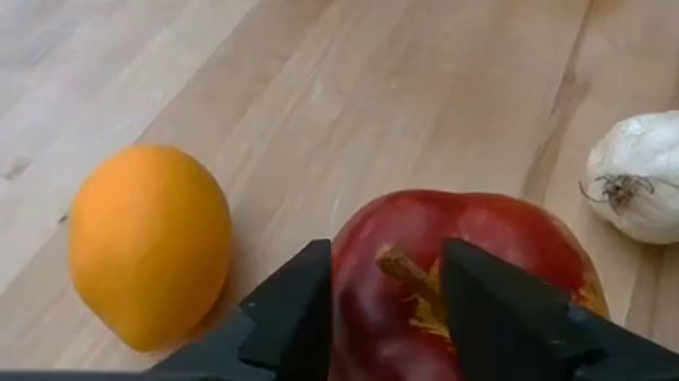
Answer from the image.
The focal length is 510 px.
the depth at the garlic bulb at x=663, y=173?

6.4 inches

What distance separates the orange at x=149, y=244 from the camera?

6.5 inches

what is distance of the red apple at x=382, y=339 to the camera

4.1 inches

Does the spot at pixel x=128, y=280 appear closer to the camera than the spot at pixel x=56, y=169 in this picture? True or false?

true

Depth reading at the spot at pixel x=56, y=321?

8.3 inches

